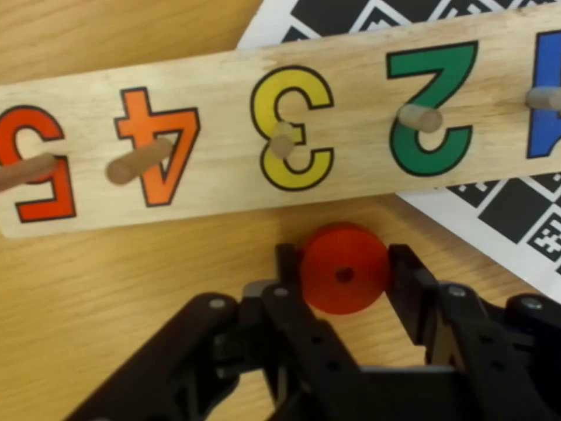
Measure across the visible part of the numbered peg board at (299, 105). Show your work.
Real span: about 5.2 cm
Edge pixels: (290, 43), (313, 202)
Apparent span = sqrt((313 - 290)^2 + (202 - 43)^2) = 161 px
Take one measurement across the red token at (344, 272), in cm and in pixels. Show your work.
Real span: about 3.5 cm
Edge pixels: (344, 223), (344, 314)
Apparent span = 314 - 223 = 91 px
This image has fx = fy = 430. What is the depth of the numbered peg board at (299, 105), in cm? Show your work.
Depth = focal length * real span / apparent span = 430 * 5.2 / 161 = 13.9 cm
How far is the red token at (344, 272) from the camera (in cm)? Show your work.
Depth = focal length * real span / apparent span = 430 * 3.5 / 91 = 16.5 cm
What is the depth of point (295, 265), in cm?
14.5
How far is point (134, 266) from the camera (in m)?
0.18
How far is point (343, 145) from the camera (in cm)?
14.3
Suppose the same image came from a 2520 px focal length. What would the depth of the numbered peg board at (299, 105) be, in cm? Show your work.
Depth = focal length * real span / apparent span = 2520 * 5.2 / 161 = 81.4 cm
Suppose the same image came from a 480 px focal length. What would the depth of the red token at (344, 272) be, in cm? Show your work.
Depth = focal length * real span / apparent span = 480 * 3.5 / 91 = 18.5 cm
